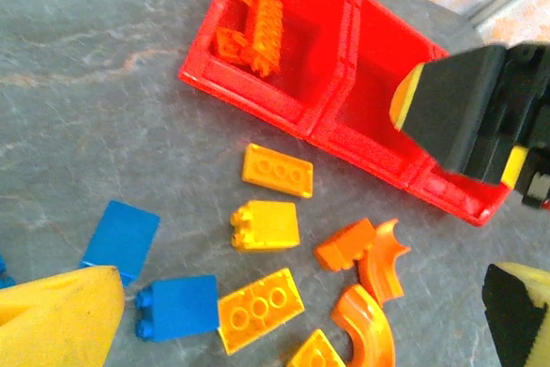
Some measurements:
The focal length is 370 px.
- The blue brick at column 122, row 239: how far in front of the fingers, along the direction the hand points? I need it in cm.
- 9.8 cm
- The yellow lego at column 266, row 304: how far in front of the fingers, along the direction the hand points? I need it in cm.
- 11.0 cm
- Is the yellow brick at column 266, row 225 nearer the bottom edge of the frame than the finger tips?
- no
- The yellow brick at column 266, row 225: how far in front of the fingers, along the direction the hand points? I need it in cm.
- 14.8 cm
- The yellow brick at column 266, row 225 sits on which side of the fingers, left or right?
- left
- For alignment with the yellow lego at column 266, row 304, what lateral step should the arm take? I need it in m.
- 0.023 m left
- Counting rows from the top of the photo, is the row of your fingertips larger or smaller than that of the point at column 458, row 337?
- smaller
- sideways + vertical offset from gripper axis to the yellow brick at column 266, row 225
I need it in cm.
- 2.5 cm left, 9.7 cm down
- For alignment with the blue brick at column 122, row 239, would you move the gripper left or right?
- left
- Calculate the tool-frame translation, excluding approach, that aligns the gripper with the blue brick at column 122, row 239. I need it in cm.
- 10.3 cm left, 7.0 cm down
